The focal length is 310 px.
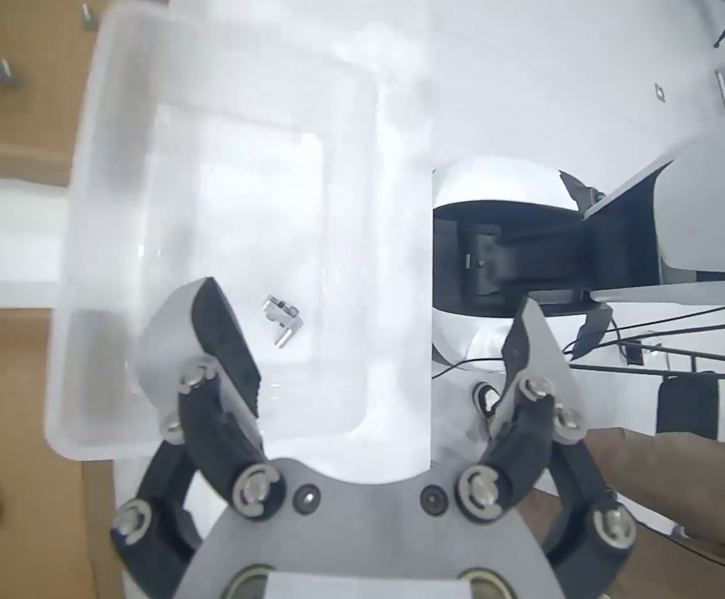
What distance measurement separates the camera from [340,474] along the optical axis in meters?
0.331

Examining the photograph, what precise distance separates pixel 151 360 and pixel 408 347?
1.019ft

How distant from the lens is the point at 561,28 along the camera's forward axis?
4.501 ft

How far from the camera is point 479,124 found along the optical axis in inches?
46.89

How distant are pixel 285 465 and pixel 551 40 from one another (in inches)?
80.31

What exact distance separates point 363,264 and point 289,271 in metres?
0.086

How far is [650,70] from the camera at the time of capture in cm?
161.4

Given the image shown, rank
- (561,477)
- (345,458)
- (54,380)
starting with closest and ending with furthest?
(561,477) → (54,380) → (345,458)

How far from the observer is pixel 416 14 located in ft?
1.277

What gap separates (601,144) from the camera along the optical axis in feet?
4.715

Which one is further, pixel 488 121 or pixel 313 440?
pixel 488 121

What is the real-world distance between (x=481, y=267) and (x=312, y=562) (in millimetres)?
827

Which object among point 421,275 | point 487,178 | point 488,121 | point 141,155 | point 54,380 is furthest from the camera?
point 488,121

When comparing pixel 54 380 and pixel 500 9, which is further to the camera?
pixel 500 9

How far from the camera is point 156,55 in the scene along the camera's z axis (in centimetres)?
22.7

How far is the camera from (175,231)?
10.85 inches

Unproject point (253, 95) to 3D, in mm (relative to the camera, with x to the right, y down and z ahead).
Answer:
(-115, -214, 304)

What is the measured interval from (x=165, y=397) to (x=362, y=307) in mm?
271

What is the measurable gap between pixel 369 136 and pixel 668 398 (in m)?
1.203

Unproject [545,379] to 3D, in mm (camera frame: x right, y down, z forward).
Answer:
(51, 22, 85)

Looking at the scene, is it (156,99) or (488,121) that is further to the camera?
(488,121)

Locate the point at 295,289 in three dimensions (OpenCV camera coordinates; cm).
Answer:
(-7.0, -1.0, 31.9)

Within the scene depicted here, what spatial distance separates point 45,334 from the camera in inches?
9.09
